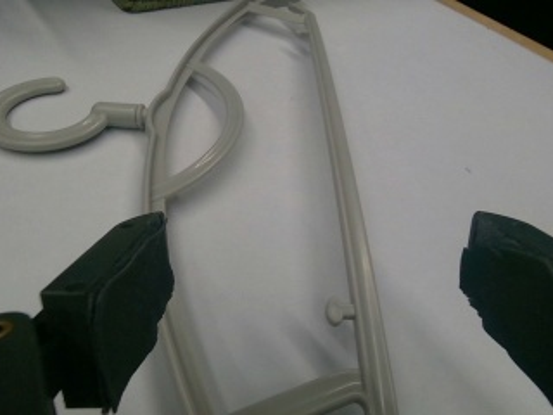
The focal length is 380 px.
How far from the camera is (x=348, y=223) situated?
7.39 inches

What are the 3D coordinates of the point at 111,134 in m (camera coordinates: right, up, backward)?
(-0.089, 0.040, -0.204)

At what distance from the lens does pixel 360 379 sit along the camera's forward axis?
0.453 ft

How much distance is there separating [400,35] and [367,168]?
199mm

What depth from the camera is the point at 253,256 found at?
0.169m

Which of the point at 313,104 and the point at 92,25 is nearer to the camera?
the point at 313,104

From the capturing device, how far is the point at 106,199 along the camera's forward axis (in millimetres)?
176

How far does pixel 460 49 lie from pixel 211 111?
26.0 cm

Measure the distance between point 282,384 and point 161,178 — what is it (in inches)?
4.39

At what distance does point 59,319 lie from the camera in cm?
6.2

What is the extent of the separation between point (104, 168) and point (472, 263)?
0.554 ft

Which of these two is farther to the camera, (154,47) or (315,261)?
(154,47)

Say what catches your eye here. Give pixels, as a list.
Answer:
- hanger (341, 199)

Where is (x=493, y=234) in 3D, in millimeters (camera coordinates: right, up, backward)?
(48, -6, -82)

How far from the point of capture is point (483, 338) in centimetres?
16.0

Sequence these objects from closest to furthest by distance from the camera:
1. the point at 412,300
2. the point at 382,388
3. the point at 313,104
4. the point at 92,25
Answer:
the point at 382,388 → the point at 412,300 → the point at 313,104 → the point at 92,25

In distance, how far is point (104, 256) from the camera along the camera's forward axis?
0.073 meters

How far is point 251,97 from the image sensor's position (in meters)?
0.246
